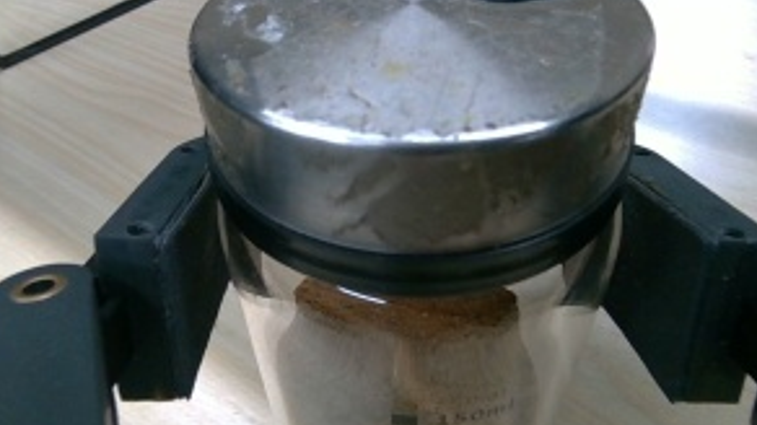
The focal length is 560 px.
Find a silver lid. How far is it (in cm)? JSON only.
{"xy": [421, 107], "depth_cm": 4.7}
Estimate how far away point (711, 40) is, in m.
0.32
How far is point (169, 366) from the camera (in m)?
0.06
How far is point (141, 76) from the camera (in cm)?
31.0
